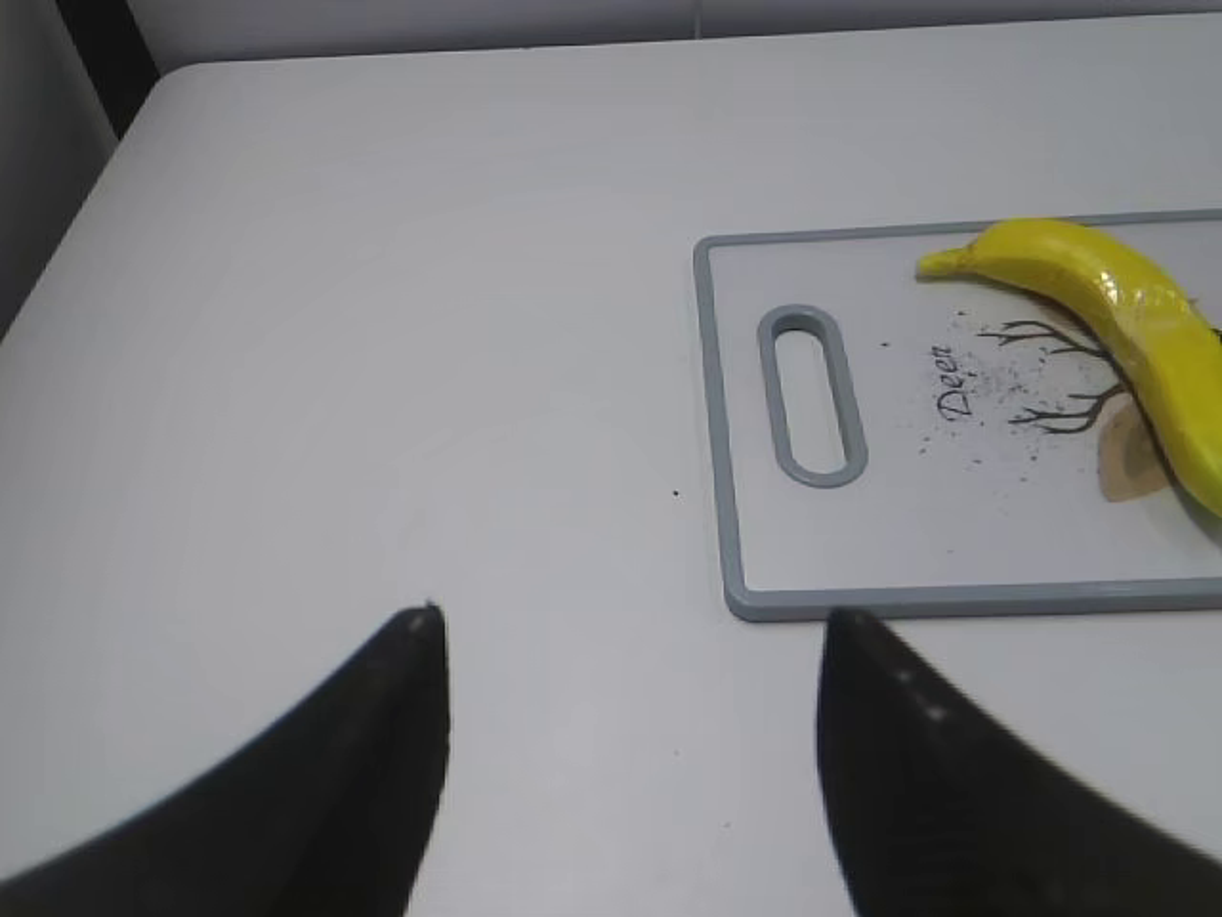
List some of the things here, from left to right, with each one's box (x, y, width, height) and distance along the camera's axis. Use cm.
- white cutting board: [695, 212, 527, 409]; 39.3 cm
- yellow banana: [918, 220, 304, 296]; 41.2 cm

